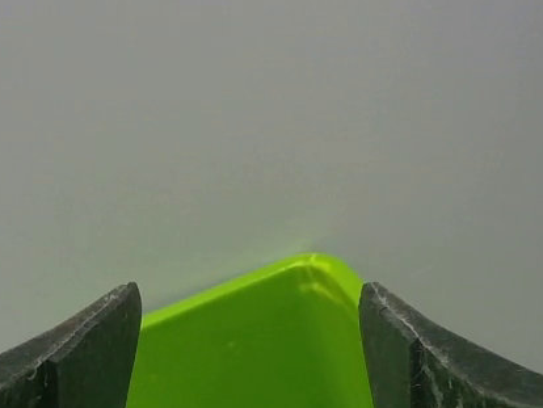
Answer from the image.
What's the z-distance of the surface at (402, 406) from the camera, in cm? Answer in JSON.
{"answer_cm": 10.2}

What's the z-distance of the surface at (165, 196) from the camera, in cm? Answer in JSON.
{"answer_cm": 42.2}

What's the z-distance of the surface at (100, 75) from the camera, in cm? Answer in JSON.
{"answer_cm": 38.7}

